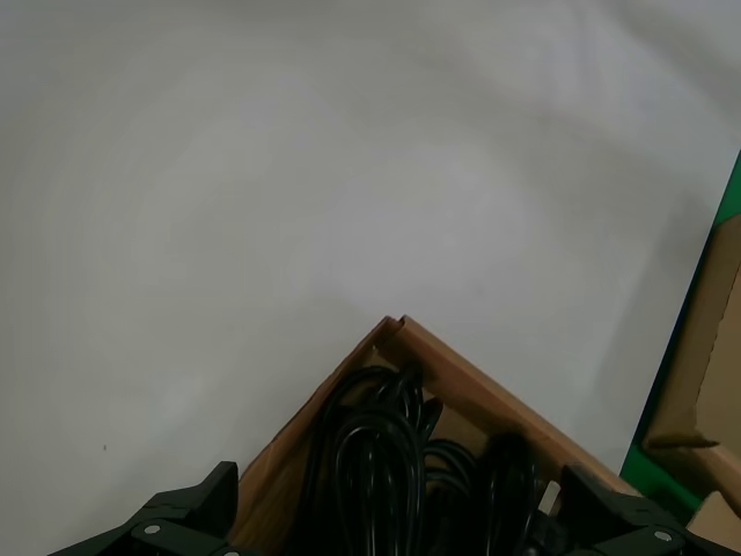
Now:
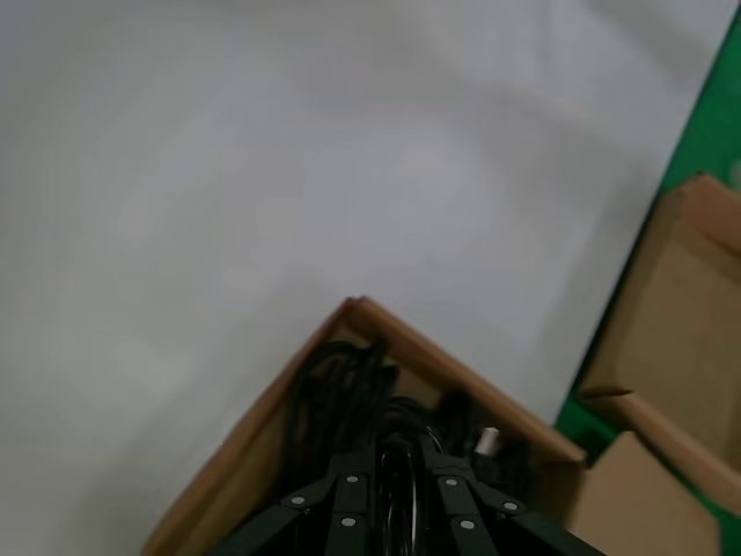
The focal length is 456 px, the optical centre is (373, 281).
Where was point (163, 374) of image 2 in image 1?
[166, 400]
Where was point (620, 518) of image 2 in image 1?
out of view
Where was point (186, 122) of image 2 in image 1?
[211, 125]
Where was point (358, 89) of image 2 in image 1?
[394, 101]
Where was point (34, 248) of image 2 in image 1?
[32, 250]
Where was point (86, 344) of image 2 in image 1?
[79, 361]
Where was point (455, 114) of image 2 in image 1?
[497, 130]
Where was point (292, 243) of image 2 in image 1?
[320, 258]
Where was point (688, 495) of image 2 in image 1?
out of view
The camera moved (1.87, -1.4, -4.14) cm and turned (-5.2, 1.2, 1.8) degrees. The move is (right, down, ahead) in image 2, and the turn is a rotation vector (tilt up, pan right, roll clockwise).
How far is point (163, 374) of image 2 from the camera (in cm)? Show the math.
In image 1: (166, 400)
Lens distortion: small
With the camera's turn undone = (166, 400) rotated by (5.2, -1.2, -1.8) degrees = (162, 364)
Disparity in y = 364 - 374 = -10 px
Pixels from centre = 364 - 281 = 83 px
Depth = (focal length · move down - pixels from centre · move ahead) / disparity = (456 · (-1.4) - 83 · (-4.14)) / (-10) = (-638.4 - (-343.62)) / (-10) = -294.78 / (-10) = 29.5 cm
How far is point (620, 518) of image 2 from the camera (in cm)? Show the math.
In image 1: out of view, so can't triangulate
Depth by eye ≈ 29.9 cm
